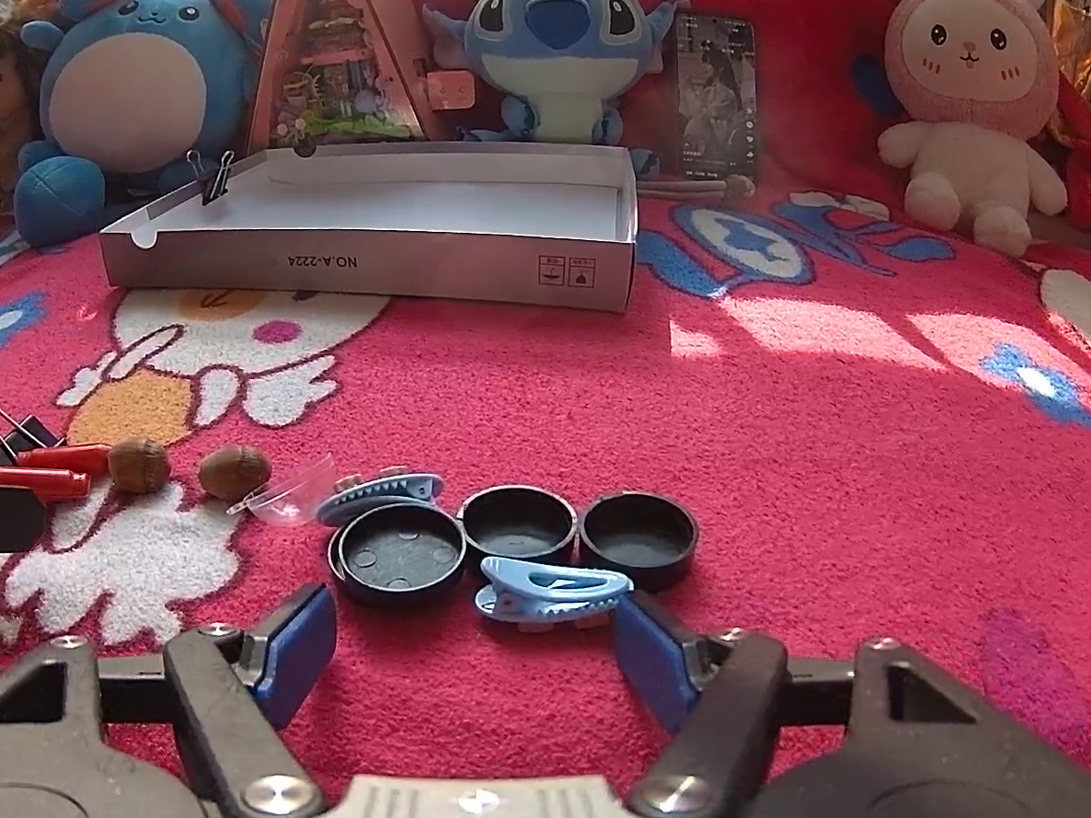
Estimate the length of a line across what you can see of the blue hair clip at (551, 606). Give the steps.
True span ≈ 1.6 cm
Endpoints: (549, 630), (557, 566)
Span in pixels = √((557 − 549)² + (630 − 566)²) = 64 px
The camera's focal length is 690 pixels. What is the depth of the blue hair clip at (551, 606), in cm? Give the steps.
Depth = focal length × true span ÷ span in pixels = 690 × 1.6 ÷ 64 = 17.2 cm
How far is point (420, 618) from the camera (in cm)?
17.2
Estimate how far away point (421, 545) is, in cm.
18.2
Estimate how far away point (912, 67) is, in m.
0.434
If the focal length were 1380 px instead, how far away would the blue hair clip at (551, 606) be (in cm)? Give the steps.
Depth = focal length × true span ÷ span in pixels = 1380 × 1.6 ÷ 64 = 34.5 cm
